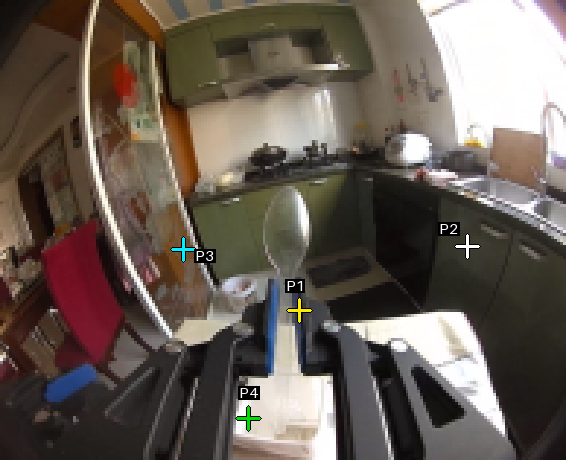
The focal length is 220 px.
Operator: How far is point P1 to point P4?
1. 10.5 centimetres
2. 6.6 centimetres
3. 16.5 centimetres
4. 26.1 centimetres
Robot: 4.
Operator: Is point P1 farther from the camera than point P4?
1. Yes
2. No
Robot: 2.
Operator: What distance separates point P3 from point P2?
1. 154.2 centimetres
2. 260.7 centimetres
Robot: 1.
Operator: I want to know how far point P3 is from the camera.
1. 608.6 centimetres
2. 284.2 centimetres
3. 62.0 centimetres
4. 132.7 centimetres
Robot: 4.
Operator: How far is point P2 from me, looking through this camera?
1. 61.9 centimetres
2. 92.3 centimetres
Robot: 1.
